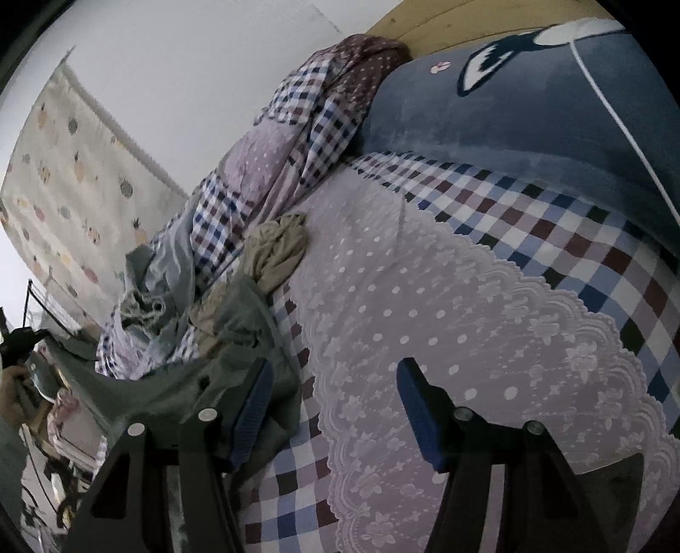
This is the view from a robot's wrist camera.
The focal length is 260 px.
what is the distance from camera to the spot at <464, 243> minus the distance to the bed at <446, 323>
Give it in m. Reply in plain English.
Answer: The camera's distance to the spot at <464, 243> is greater than its distance to the bed at <446, 323> by 0.051 m.
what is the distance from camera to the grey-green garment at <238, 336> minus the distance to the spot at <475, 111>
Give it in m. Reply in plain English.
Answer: The camera's distance to the grey-green garment at <238, 336> is greater than its distance to the spot at <475, 111> by 0.153 m.
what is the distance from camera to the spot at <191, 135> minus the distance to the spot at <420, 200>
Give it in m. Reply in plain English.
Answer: The camera's distance to the spot at <191, 135> is greater than its distance to the spot at <420, 200> by 0.499 m.
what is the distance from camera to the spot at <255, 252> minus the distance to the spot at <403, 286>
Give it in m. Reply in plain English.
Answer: The camera's distance to the spot at <255, 252> is greater than its distance to the spot at <403, 286> by 0.167 m.
